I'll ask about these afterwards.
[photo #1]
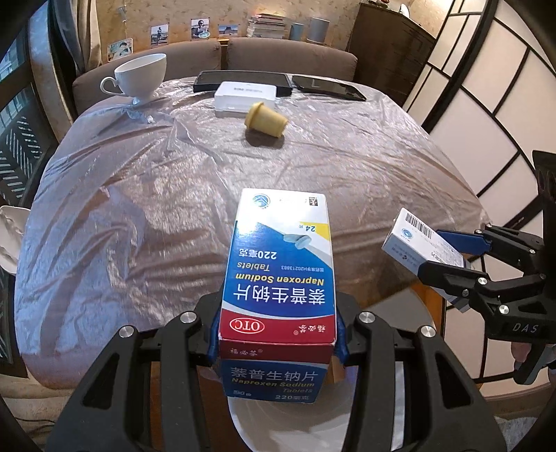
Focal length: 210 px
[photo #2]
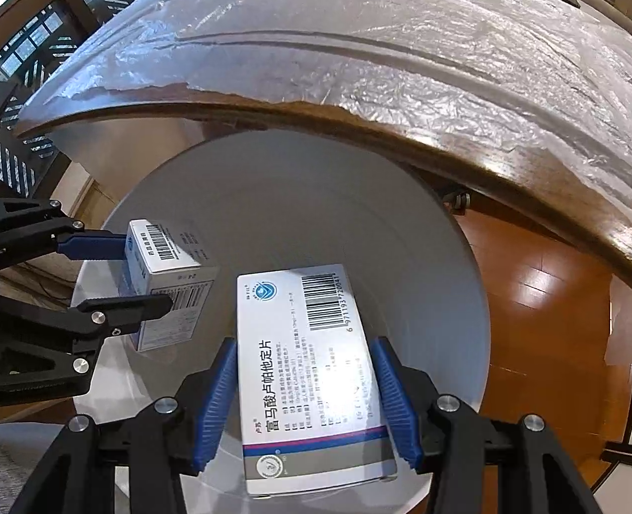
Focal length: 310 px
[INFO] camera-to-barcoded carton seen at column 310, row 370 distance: 4 inches
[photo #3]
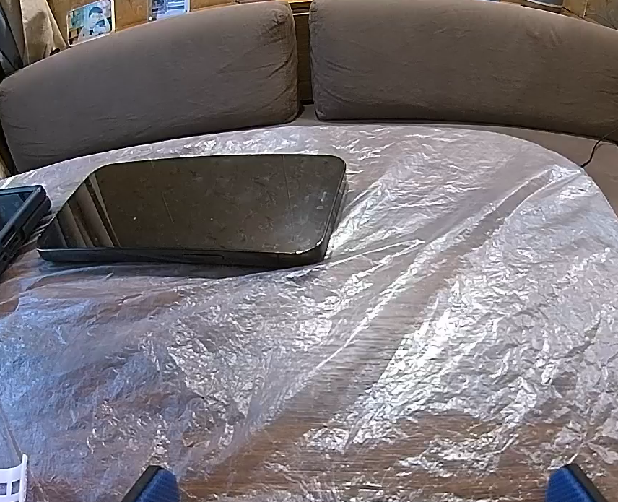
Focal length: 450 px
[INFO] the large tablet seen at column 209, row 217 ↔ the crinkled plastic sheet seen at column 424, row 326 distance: 4 inches
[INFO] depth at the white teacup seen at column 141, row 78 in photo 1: 8 inches
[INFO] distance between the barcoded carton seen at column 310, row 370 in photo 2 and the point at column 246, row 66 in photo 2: 5 inches
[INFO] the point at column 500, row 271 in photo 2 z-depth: 34 inches
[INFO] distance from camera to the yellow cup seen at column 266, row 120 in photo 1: 8 inches
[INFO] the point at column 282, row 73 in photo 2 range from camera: 5 inches
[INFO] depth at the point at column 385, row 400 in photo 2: 4 inches
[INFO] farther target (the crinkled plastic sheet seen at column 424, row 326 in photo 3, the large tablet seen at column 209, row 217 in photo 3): the large tablet
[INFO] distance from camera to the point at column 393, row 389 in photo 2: 3 inches
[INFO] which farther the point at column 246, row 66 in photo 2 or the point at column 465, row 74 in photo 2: the point at column 246, row 66 in photo 2
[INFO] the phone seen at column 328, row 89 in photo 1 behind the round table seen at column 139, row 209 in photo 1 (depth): 7 inches
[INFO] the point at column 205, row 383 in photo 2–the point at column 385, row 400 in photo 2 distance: 2 inches
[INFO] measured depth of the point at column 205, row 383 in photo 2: 3 inches
